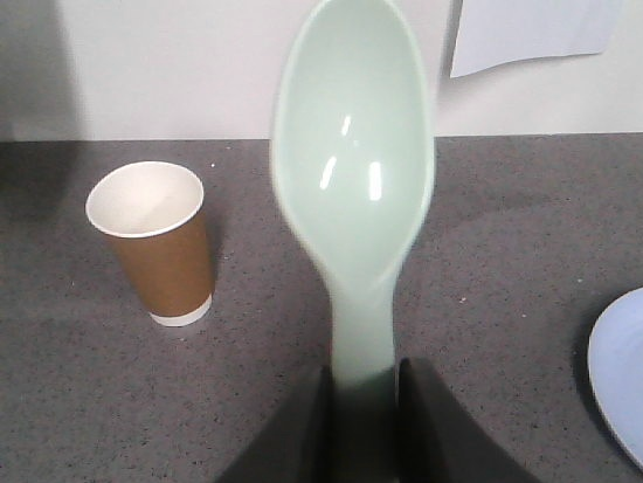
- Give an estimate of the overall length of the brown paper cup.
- Roughly 0.139 meters.
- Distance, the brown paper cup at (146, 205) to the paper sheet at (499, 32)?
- Just about 0.396 meters.
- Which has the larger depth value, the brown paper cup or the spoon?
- Probably the brown paper cup.
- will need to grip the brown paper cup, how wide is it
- Roughly 0.074 meters.
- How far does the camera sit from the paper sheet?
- Approximately 0.607 meters.
